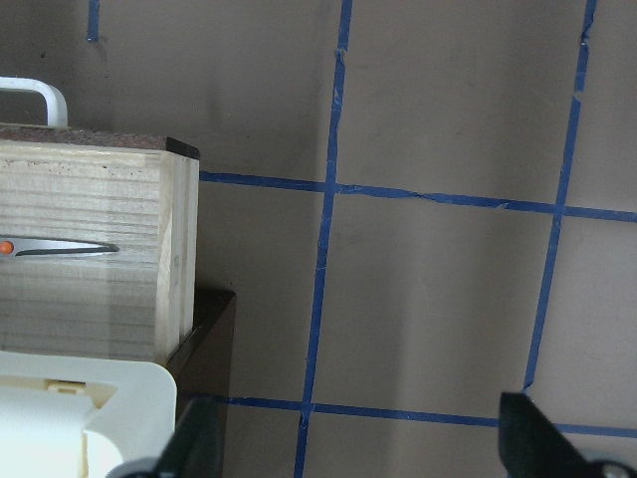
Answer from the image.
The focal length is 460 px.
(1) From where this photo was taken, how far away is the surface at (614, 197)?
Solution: 0.474 m.
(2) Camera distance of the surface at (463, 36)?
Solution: 0.450 m.
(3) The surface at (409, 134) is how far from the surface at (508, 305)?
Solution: 0.208 m.
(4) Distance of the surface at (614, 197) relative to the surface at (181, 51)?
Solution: 0.460 m.
